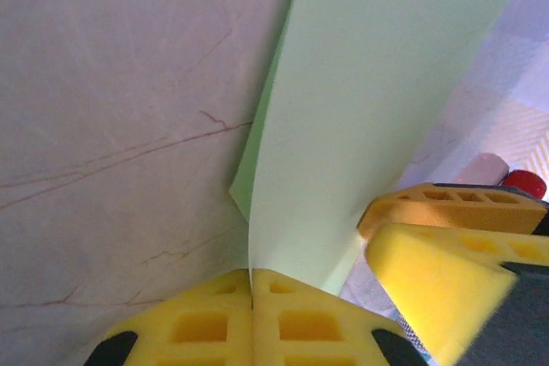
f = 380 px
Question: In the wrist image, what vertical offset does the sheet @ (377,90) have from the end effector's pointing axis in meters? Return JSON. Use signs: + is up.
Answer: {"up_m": 0.04}

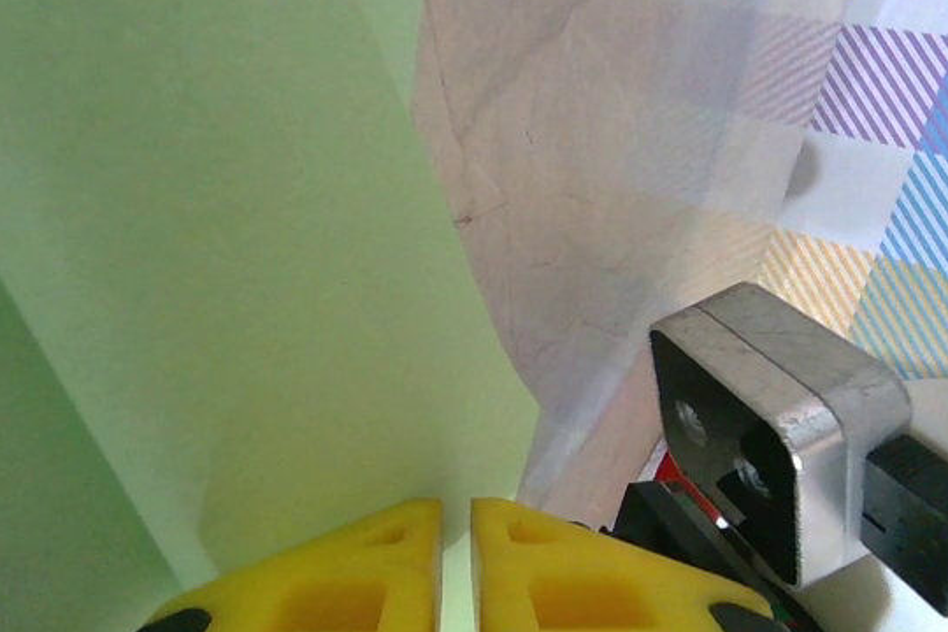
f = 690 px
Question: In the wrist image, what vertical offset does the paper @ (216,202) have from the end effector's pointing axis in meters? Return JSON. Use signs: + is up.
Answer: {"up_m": 0.05}

